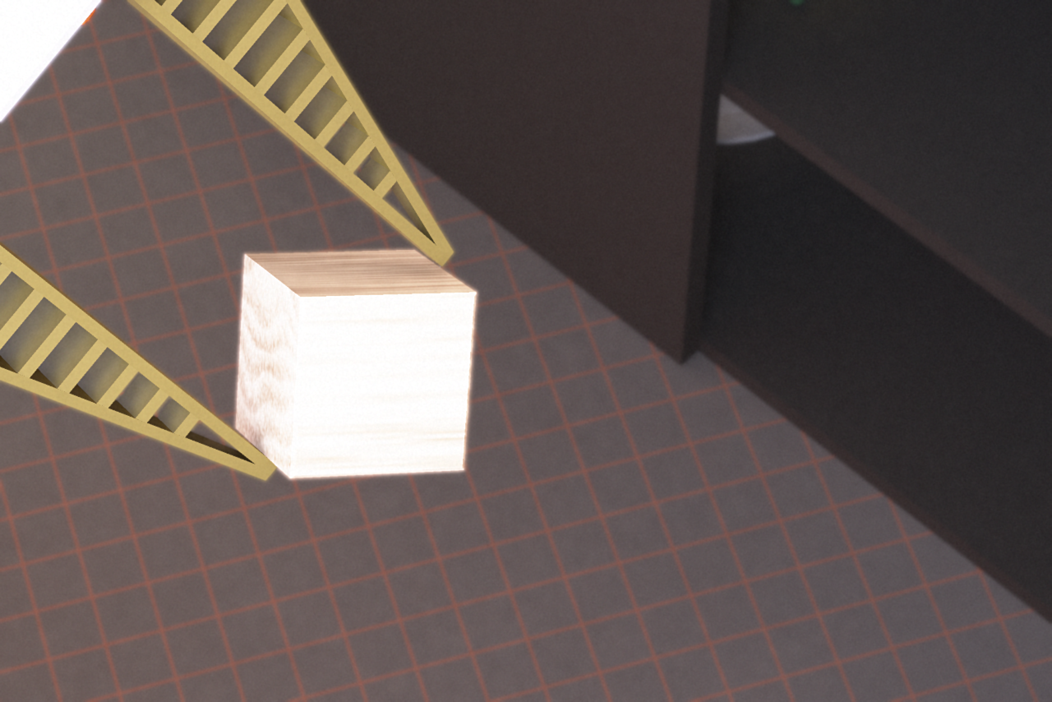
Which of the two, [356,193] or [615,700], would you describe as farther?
[615,700]

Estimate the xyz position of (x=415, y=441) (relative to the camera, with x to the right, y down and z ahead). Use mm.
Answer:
(-21, 17, 732)

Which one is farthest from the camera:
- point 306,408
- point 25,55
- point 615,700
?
point 615,700

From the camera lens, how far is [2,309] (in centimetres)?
71.0

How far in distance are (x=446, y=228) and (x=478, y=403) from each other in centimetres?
11.4

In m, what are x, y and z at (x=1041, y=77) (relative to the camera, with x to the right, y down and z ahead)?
(0.246, -0.130, 1.820)

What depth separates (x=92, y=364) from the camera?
0.714 m

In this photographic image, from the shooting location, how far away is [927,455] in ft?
6.422

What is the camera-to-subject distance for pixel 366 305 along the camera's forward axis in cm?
72.1

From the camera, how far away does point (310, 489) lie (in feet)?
6.420

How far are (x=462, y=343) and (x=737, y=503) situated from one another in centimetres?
123.3

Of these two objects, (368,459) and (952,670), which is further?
(952,670)

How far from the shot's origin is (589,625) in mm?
1913

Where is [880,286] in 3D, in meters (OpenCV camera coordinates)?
(0.187, -0.034, 2.017)

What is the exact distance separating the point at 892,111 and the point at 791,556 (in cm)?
25.7

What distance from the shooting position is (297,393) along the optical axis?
2.365 ft

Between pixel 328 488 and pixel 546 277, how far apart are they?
0.175 meters

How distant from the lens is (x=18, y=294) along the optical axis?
0.708 m

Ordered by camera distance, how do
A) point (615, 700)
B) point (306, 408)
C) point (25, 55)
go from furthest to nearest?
point (615, 700)
point (306, 408)
point (25, 55)

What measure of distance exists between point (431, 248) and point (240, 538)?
3.982 ft

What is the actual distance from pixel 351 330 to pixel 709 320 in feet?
4.230

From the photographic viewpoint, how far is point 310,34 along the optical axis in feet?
2.337

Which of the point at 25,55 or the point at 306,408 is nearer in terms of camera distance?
the point at 25,55
